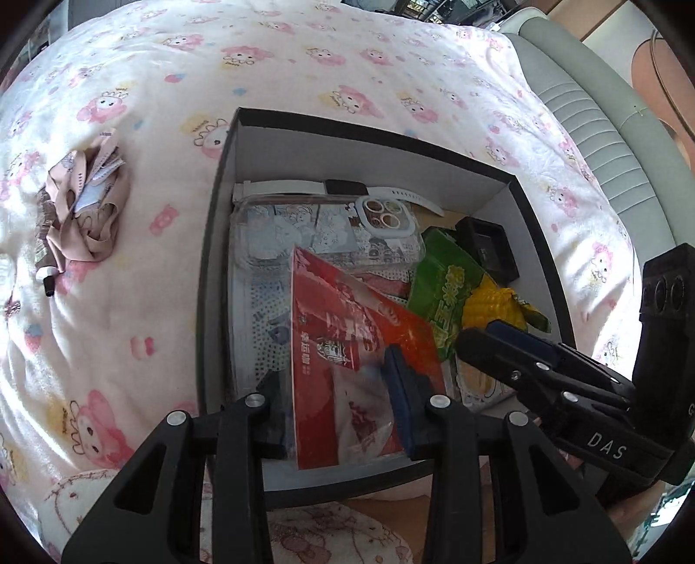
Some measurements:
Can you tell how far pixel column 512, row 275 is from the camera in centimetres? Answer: 25.9
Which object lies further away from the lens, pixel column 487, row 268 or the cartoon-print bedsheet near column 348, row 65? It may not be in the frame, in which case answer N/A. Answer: cartoon-print bedsheet near column 348, row 65
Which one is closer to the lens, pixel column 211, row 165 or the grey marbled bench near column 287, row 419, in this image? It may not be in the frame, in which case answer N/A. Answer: N/A
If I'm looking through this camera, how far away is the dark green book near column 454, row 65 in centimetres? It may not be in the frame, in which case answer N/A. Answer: N/A
